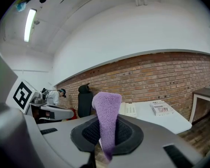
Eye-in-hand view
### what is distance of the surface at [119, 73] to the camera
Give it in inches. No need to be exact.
It's 34 in away.

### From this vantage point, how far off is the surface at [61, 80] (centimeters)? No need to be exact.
Estimated at 156 cm.

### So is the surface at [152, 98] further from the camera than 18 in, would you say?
Yes

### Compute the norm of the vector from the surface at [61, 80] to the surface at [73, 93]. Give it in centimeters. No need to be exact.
I'd say 69 cm.

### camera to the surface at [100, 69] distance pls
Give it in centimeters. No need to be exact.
The depth is 103 cm.

